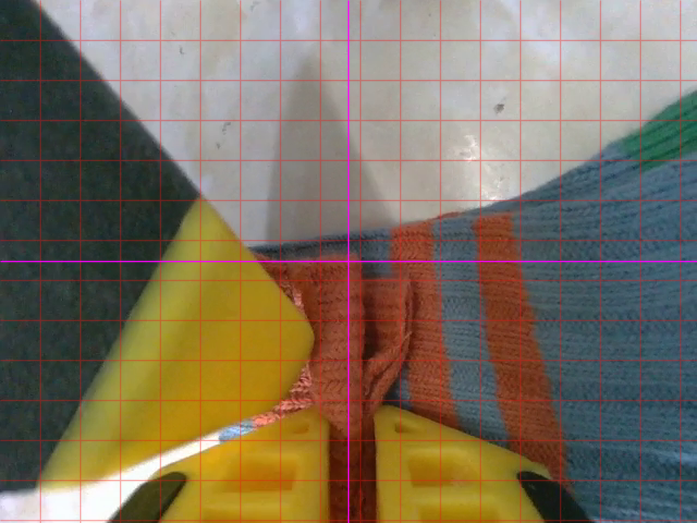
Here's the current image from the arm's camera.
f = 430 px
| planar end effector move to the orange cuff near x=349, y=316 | left by 1mm, up by 25mm |
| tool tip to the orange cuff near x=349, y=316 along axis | 6mm |
